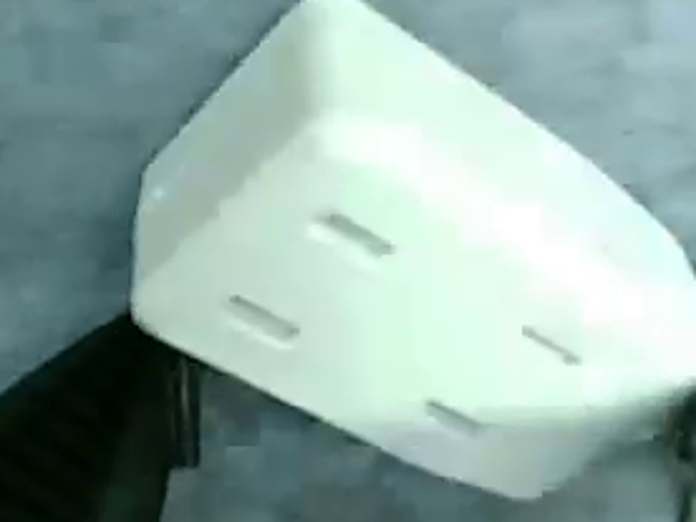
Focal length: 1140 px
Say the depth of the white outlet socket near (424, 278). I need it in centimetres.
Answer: Roughly 10.5 centimetres.
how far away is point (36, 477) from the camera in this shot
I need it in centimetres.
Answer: Roughly 10.0 centimetres.
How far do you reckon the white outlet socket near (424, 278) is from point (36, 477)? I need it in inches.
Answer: Roughly 1.5 inches.
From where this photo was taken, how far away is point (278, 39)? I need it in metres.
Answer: Roughly 0.103 metres.
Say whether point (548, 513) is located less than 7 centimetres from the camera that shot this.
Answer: No.
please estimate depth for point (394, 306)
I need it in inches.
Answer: Roughly 4.2 inches.
